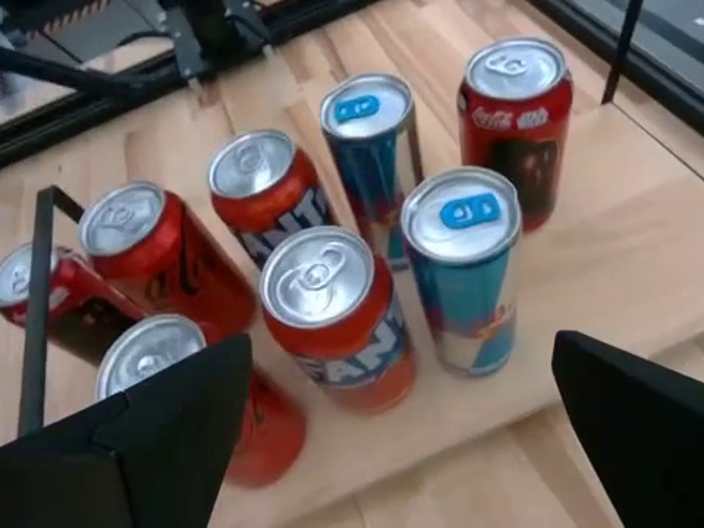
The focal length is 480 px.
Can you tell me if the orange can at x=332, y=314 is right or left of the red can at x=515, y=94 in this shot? left
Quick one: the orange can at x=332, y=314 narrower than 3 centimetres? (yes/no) no
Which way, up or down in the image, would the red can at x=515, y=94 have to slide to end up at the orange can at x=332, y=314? down
